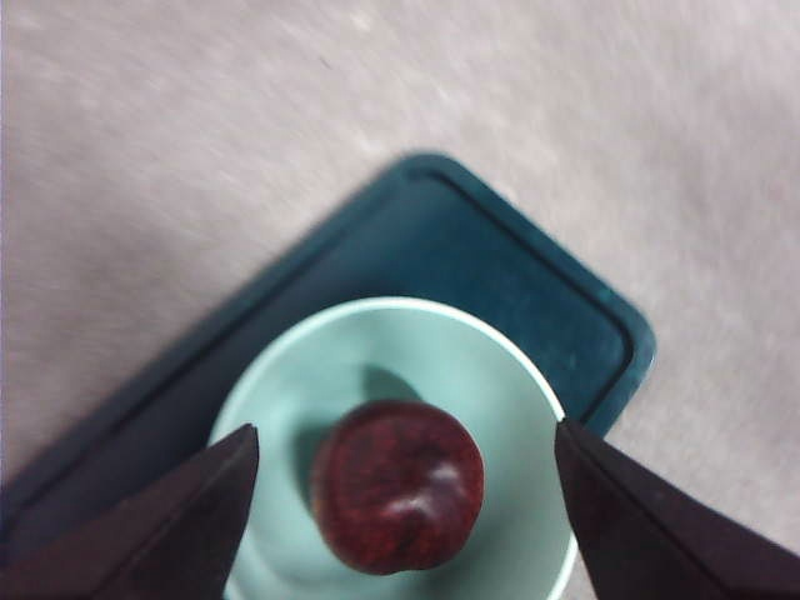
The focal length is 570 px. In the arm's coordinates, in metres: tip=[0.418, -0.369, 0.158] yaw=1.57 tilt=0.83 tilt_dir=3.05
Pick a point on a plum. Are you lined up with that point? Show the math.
Plum: pixel (396, 486)
Spot straight below the gripper: (392, 487)
Offset right in the image ≈ 0.001 m
Offset up in the image ≈ 0.000 m
Image right, in the arm's axes = (cos(yaw), sin(yaw)) = (cos(1.57), sin(1.57)) = (0.001, 1.000)
Image up, in the arm's axes = (-sin(yaw), cos(yaw)) = (-1.000, 0.001)
Move = offset right * image right + offset up * image up = 0.001 * (0.001, 1.000) + 0.000 * (-1.000, 0.001) = (0.000, 0.001) m
Goal = tip + move = (0.418, -0.369) + (0.000, 0.001) = (0.418, -0.368) m
Length of the move = sqrt(0.000^2 + 0.001^2) = 0.001 m
Lined up (within 0.02 m)? 0.001 < 0.02, so yes
